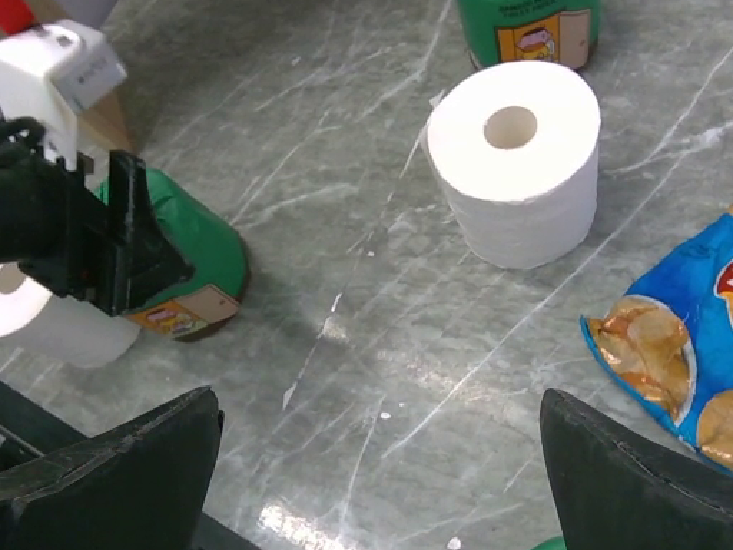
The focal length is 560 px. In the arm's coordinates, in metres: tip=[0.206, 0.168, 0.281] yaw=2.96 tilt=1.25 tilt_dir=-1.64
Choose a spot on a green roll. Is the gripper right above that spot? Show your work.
Green roll: at (508, 27)
Spot straight below the gripper: (517, 491)
Gap right in the image ≈ 0.027 m
Gap up in the image ≈ 0.329 m
Image right, in the arm's axes = (cos(yaw), sin(yaw)) = (cos(2.96), sin(2.96)) = (-0.984, 0.181)
Image up, in the arm's axes = (-sin(yaw), cos(yaw)) = (-0.181, -0.984)
Move = gap right · image right + gap up · image up = 0.027 · (-0.984, 0.181) + 0.329 · (-0.181, -0.984) = (-0.086, -0.319) m
Goal = tip + move = (0.206, 0.168) + (-0.086, -0.319) = (0.120, -0.151) m
Distance to move = √((-0.086)² + (-0.319)²) = 0.330 m
Lined up (within 0.02 m)? 0.330 ≥ 0.02, so no
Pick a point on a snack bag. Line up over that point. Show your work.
Snack bag: at (725, 340)
Spot straight below the gripper: (517, 491)
Gap right in the image ≈ 0.141 m
Gap up in the image ≈ 0.087 m
Image right, in the arm's axes = (cos(yaw), sin(yaw)) = (cos(2.96), sin(2.96)) = (-0.984, 0.181)
Image up, in the arm's axes = (-sin(yaw), cos(yaw)) = (-0.181, -0.984)
Move = gap right · image right + gap up · image up = 0.141 · (-0.984, 0.181) + 0.087 · (-0.181, -0.984) = (-0.154, -0.060) m
Goal = tip + move = (0.206, 0.168) + (-0.154, -0.060) = (0.052, 0.108) m
Distance to move = √((-0.154)² + (-0.060)²) = 0.165 m
Lined up before the move (within 0.02 m)? 0.165 ≥ 0.02, so no
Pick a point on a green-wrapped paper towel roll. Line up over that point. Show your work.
Green-wrapped paper towel roll: at (201, 304)
Spot straight below the gripper: (517, 491)
Gap right in the image ≈ -0.243 m
Gap up in the image ≈ 0.151 m
Image right, in the arm's axes = (cos(yaw), sin(yaw)) = (cos(2.96), sin(2.96)) = (-0.984, 0.181)
Image up, in the arm's axes = (-sin(yaw), cos(yaw)) = (-0.181, -0.984)
Move = gap right · image right + gap up · image up = -0.243 · (-0.984, 0.181) + 0.151 · (-0.181, -0.984) = (0.212, -0.193) m
Goal = tip + move = (0.206, 0.168) + (0.212, -0.193) = (0.418, -0.025) m
Distance to move = √(0.212² + (-0.193)²) = 0.287 m
Lined up before the move (within 0.02 m)? 0.287 ≥ 0.02, so no
